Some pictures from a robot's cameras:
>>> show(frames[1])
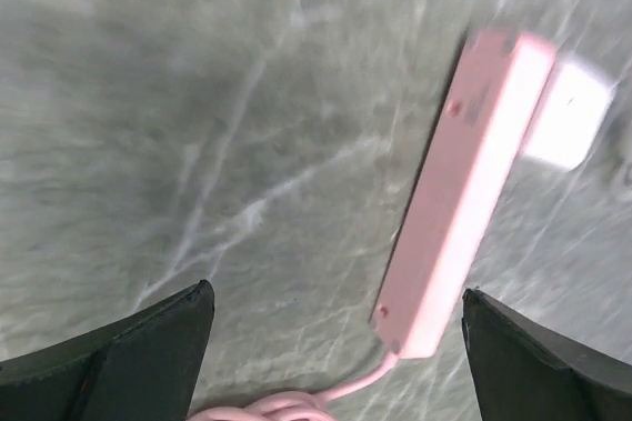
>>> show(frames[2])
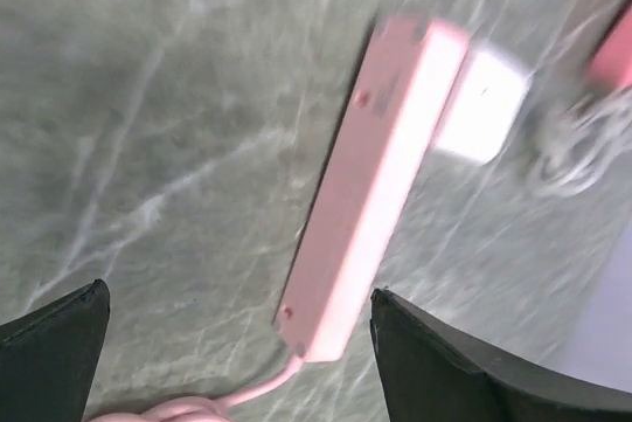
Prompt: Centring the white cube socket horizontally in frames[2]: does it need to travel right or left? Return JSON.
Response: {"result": "left"}

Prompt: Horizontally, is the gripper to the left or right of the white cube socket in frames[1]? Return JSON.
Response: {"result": "left"}

